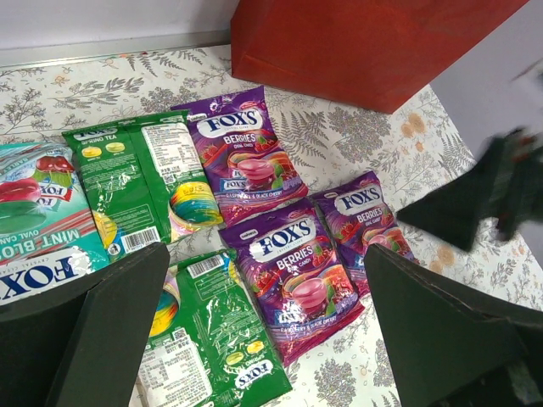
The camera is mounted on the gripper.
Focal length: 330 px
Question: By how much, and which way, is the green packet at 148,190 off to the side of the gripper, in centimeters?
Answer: Just about 13.2cm left.

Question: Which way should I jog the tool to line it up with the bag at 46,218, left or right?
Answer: I'd say left.

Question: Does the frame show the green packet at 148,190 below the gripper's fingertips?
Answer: No.

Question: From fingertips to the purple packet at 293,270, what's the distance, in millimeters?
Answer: Distance is 260mm.

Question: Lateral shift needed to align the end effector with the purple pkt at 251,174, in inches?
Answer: Around 0.9in left.

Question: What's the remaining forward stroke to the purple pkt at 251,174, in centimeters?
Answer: Close to 21.6cm.

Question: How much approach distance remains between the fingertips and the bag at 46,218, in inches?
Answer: 4.2in forward.

